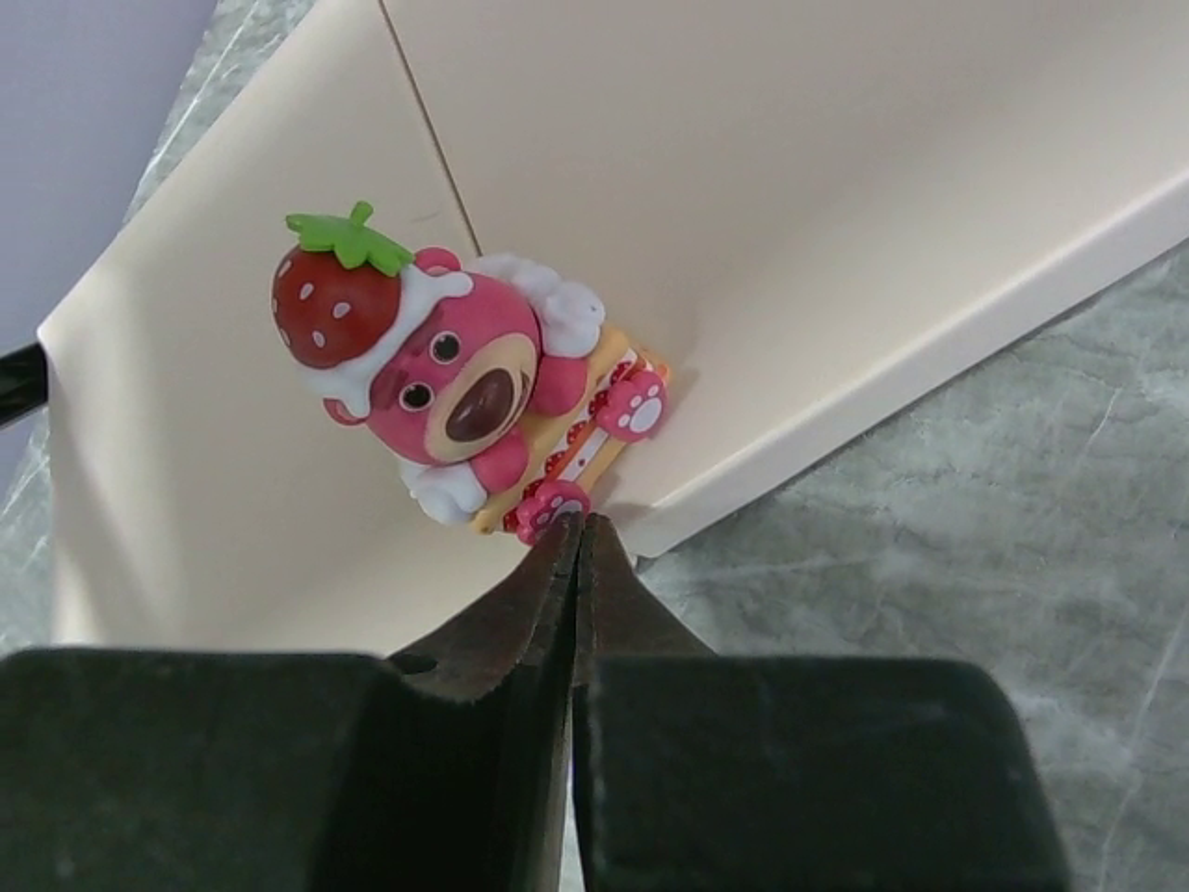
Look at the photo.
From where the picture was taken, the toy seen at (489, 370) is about 12 centimeters away.
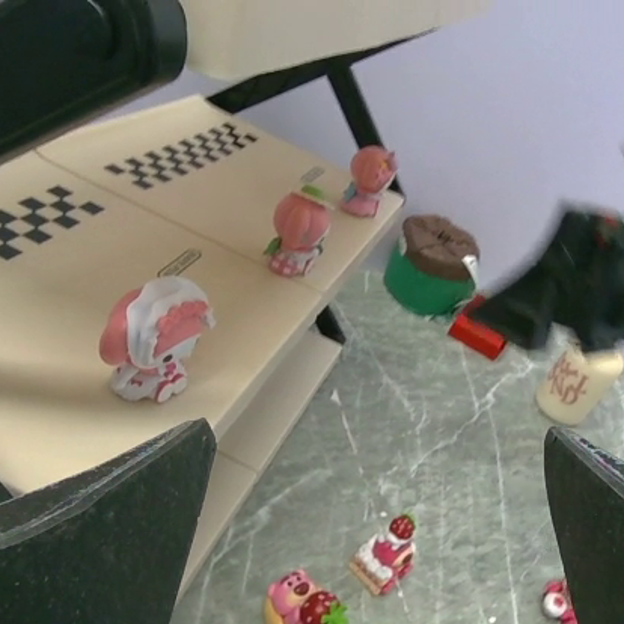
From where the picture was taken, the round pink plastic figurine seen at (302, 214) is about 39 centimeters away.
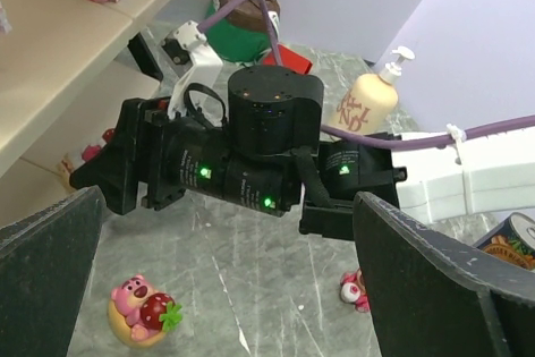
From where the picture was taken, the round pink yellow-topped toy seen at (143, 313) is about 38 centimeters away.
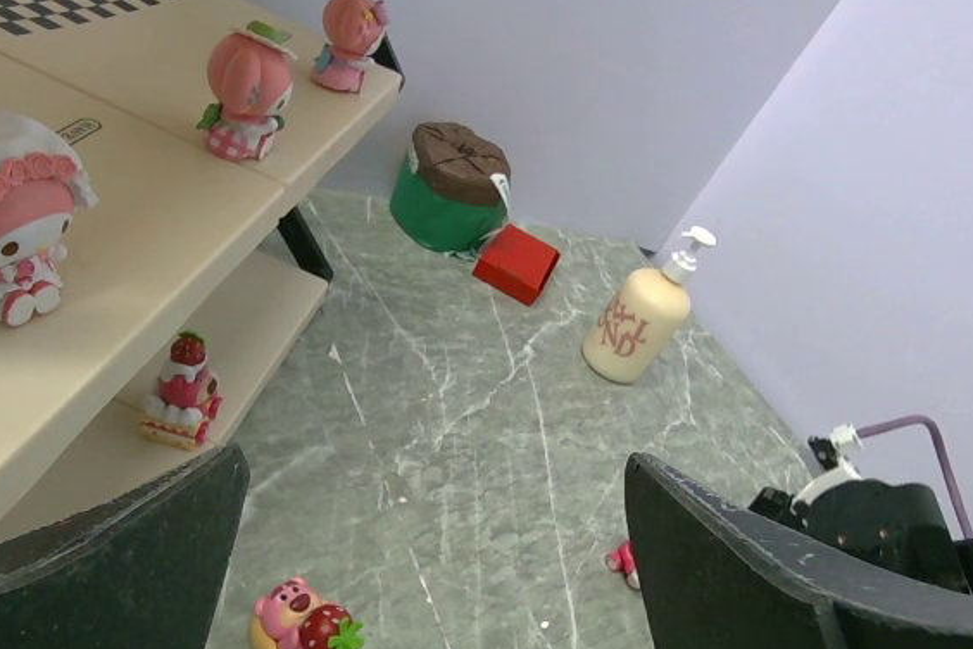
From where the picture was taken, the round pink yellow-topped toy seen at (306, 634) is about 38 centimeters away.
